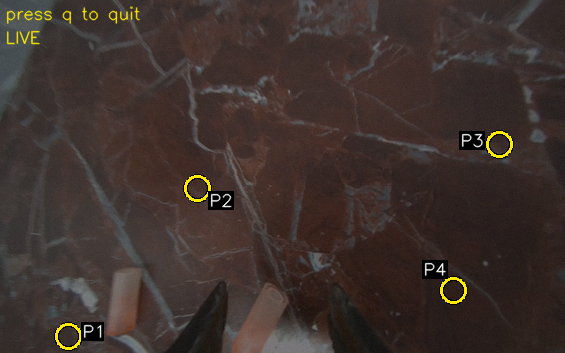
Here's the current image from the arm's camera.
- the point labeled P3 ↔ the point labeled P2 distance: 17.4 centimeters.
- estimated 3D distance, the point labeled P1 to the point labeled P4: 26.4 centimeters.
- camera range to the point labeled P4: 9.5 centimeters.
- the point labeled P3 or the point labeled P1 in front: The point labeled P3.
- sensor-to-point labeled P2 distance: 14.2 centimeters.
